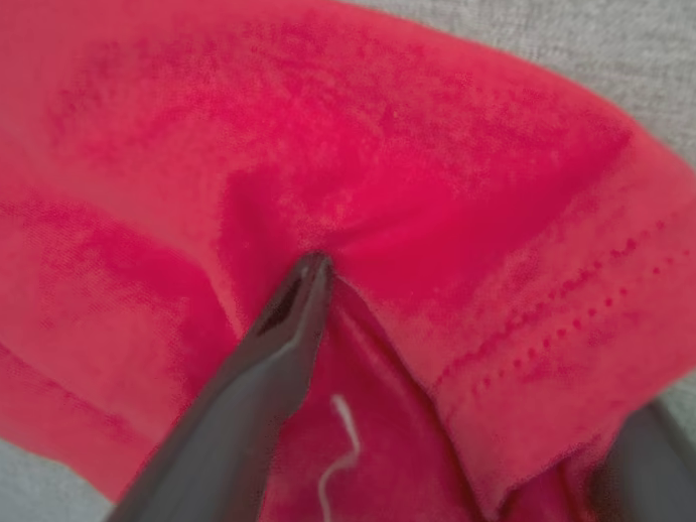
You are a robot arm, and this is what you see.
| the surface at (263, 344) camera distance (metres) | 0.084 |
| depth of the surface at (516, 181) (metres) | 0.085 |
| the surface at (257, 382) depth value (metres) | 0.079 |
| nearer of the surface at (144, 342) and the surface at (633, 100) | surface at (633, 100) |
| the surface at (429, 129) camera range (metres) | 0.087 |
| point-to-point distance the surface at (263, 344)–the surface at (429, 129) (metres) | 0.047 |
